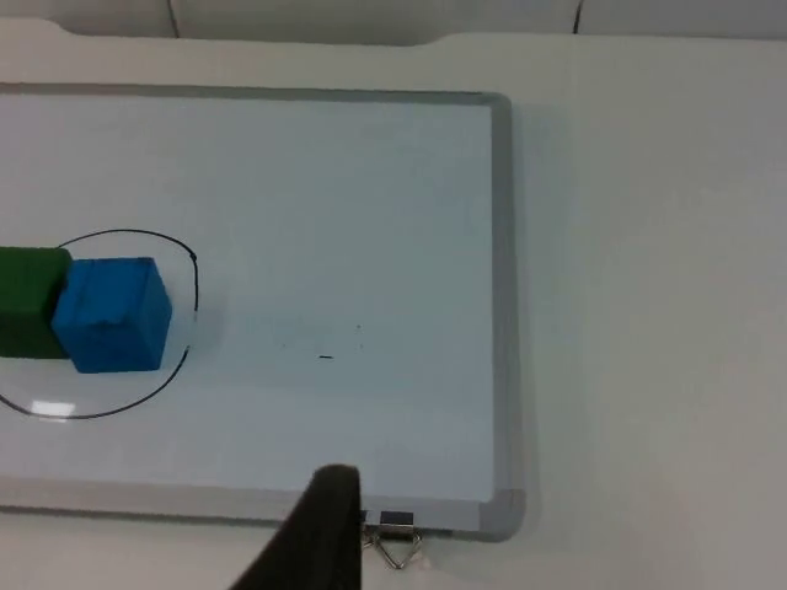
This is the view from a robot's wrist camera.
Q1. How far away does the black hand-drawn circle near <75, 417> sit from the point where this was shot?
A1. 43.8 centimeters

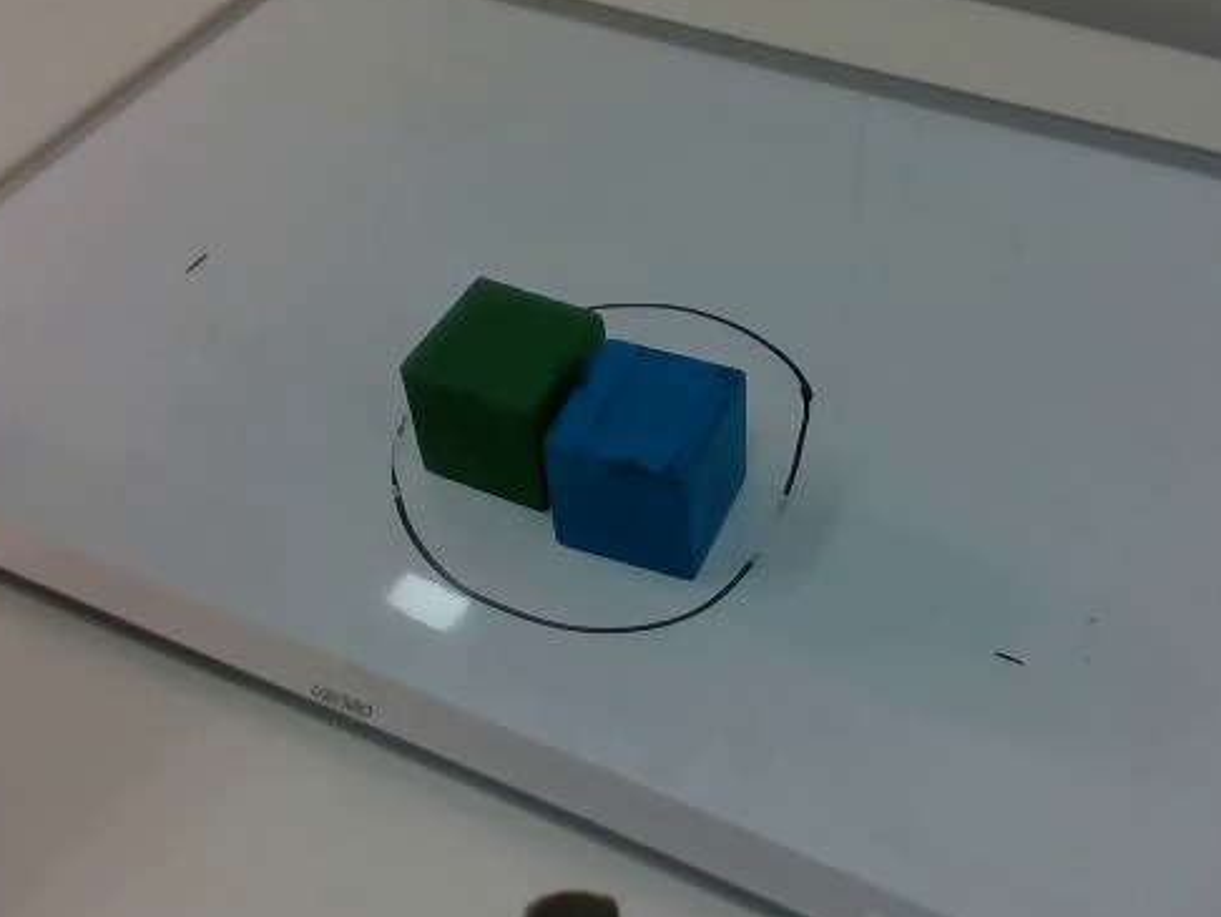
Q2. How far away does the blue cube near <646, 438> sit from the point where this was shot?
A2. 45.8 centimeters

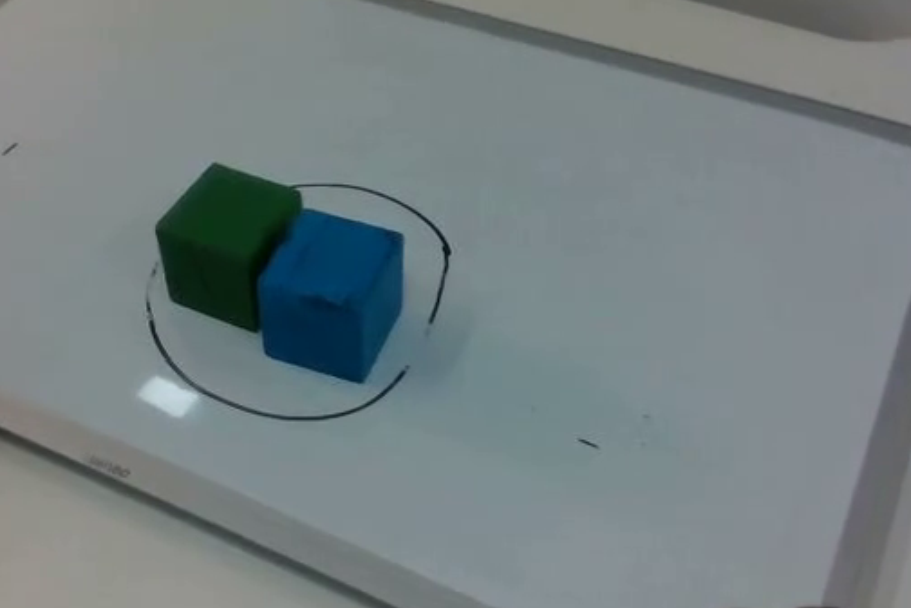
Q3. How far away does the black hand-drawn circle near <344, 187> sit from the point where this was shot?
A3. 57.4 centimeters

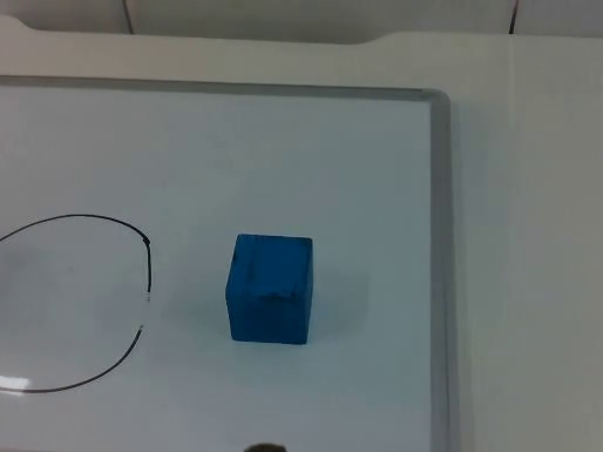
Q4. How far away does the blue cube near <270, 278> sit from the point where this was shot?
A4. 42.4 centimeters

